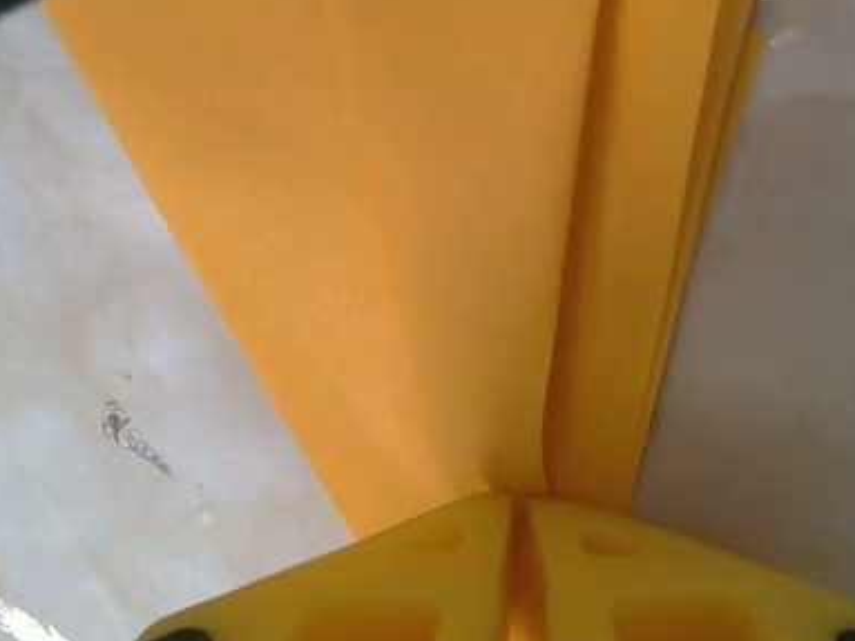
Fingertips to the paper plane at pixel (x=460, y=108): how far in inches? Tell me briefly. About 1.8 in straight-line.
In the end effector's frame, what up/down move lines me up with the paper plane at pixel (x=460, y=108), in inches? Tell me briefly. It's 1.8 in up.
